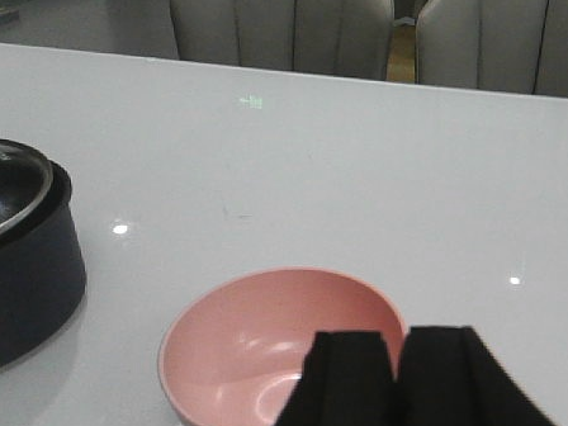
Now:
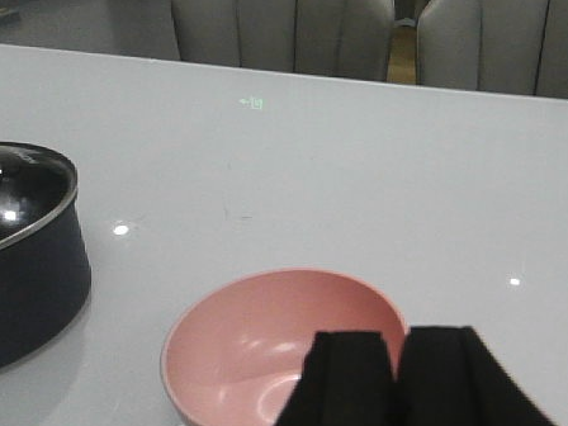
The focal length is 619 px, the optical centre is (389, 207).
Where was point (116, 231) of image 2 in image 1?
[114, 230]
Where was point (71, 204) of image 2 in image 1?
[68, 203]
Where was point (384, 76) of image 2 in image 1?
[384, 75]
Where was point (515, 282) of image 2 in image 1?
[515, 280]
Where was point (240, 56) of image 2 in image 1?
[239, 55]
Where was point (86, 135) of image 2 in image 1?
[84, 134]
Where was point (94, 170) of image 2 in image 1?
[92, 169]
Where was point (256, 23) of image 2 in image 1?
[255, 22]
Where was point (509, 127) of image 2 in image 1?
[508, 126]
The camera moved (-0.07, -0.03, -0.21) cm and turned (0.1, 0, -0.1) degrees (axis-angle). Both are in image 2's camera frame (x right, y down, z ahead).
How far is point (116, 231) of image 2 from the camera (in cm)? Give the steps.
Match in image 1: (114, 230)
Lens distortion: small
With the camera's turn undone = (114, 230) rotated by (-0.1, 0, 0.1) degrees = (114, 231)
Disparity in x = 114 − 116 = -2 px, too small to triangulate
Depth ≈ 54.8 cm
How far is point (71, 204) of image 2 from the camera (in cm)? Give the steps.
Match in image 1: (68, 203)
Lens distortion: small
With the camera's turn undone = (68, 203) rotated by (-0.1, 0, 0.1) degrees = (68, 204)
Disparity in x = 68 − 71 = -3 px, too small to triangulate
Depth ≈ 41.6 cm
